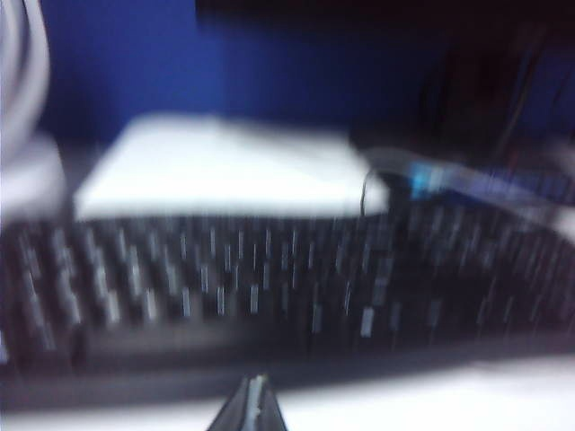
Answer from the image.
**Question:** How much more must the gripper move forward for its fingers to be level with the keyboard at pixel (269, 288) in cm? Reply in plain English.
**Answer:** The forward distance from the fingertips along the tool axis to the keyboard at pixel (269, 288) is 13.0 cm.

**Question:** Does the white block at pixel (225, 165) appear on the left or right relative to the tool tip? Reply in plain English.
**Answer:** The white block at pixel (225, 165) is positioned to the gripper's left.

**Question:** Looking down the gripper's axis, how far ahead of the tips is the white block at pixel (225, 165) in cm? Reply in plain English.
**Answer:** Only counting the approach direction, the white block at pixel (225, 165) is forward of the fingertip plane by 33.8 cm.

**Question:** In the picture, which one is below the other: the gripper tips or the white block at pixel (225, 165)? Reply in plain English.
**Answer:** In the picture, the gripper tips are below the white block at pixel (225, 165).

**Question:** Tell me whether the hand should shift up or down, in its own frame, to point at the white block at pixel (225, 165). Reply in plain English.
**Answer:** To aim directly at the white block at pixel (225, 165), the end effector must shift, in its own frame, down.

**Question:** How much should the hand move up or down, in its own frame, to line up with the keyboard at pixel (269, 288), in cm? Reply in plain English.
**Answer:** For the arm to point straight at the keyboard at pixel (269, 288), its up/down shift in the gripper's frame is 7.8 cm down.

